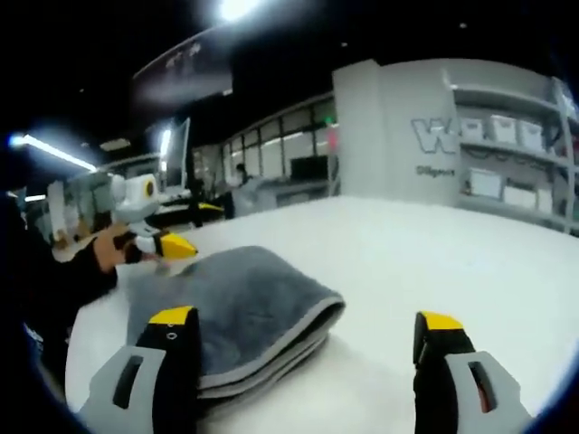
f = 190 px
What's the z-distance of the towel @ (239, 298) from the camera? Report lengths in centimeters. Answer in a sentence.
The distance between the lens and the towel @ (239, 298) is 14.5 cm.
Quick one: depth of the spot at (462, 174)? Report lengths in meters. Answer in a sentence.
The estimated depth of the spot at (462, 174) from the camera is 1.672 m.
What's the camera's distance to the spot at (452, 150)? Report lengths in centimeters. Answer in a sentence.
In this image, the depth of the spot at (452, 150) is roughly 169.7 cm.
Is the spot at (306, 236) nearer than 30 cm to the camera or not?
No
